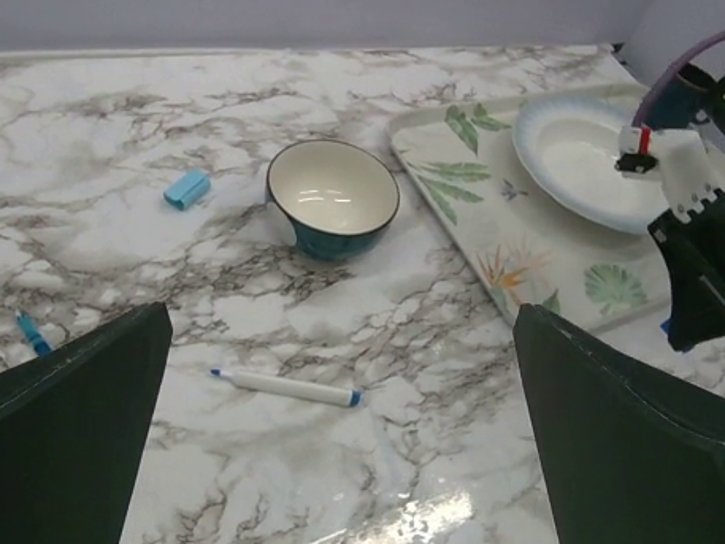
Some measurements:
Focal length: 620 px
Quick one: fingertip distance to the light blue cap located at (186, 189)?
Looks like 43.6 cm.
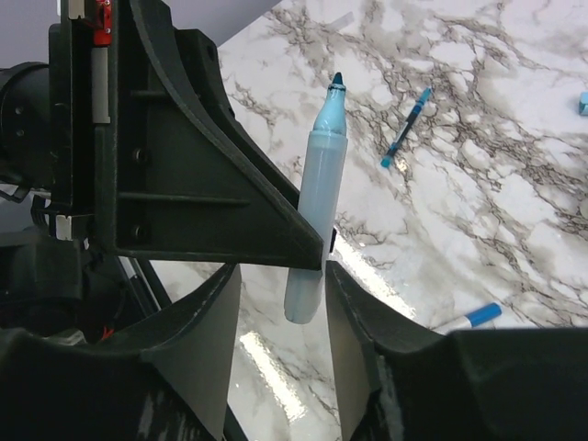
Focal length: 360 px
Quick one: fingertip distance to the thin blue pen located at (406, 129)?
Looks like 32.6 cm.
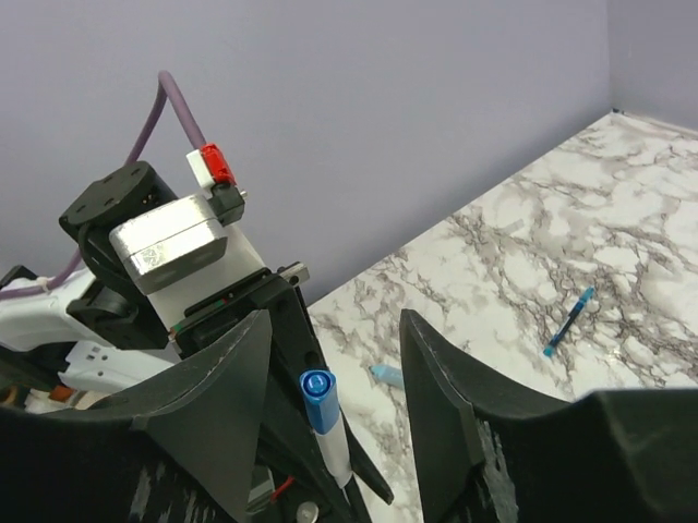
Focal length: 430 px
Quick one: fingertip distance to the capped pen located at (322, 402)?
Looks like 2.8 cm.
